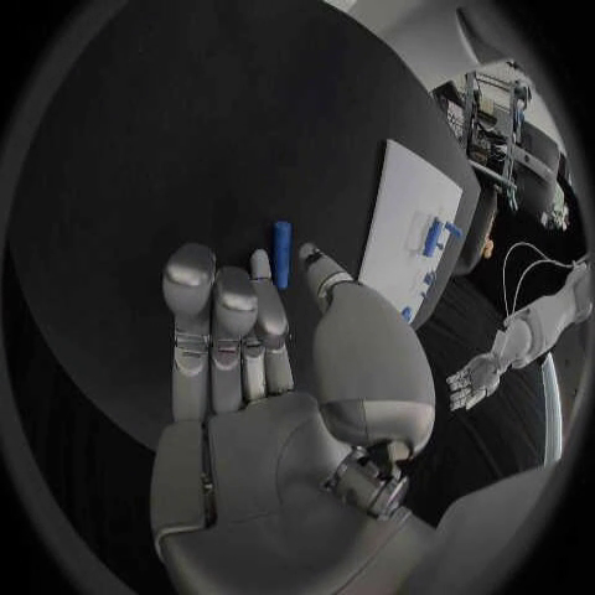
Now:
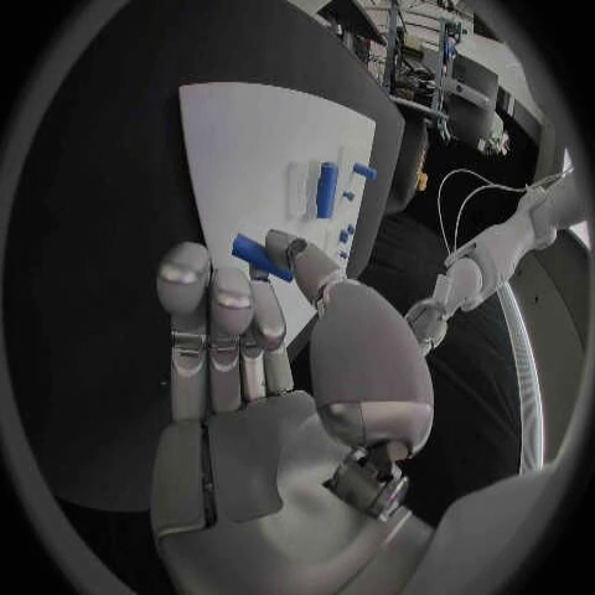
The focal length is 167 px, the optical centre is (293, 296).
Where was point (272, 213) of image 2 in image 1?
[400, 241]
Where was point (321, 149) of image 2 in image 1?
[432, 206]
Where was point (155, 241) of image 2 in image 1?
[347, 223]
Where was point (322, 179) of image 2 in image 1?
[433, 228]
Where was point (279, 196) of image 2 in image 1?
[407, 231]
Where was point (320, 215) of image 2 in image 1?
[425, 253]
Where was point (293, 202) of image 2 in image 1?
[411, 238]
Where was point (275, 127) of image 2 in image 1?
[416, 184]
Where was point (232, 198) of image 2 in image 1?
[389, 221]
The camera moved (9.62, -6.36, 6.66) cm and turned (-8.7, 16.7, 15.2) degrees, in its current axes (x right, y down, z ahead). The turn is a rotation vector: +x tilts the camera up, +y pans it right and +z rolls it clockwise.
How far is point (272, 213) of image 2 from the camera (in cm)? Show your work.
Match in image 1: (400, 241)
Lens distortion: too large to triangulate
Estimated depth ≈ 18.1 cm
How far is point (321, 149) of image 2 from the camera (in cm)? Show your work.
Match in image 1: (432, 206)
Lens distortion: too large to triangulate
Estimated depth ≈ 18.6 cm
